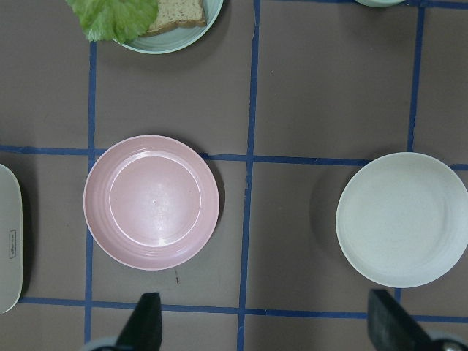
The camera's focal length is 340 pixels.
Along the gripper's pointing direction, how far is the fingertip plane from the pink plate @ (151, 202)?
[a] 0.362 m
[b] 0.703 m
[a]
In the left-right direction, how far is the pink plate from the fingers?
[a] 0.145 m to the left
[b] 0.145 m to the right
[a]
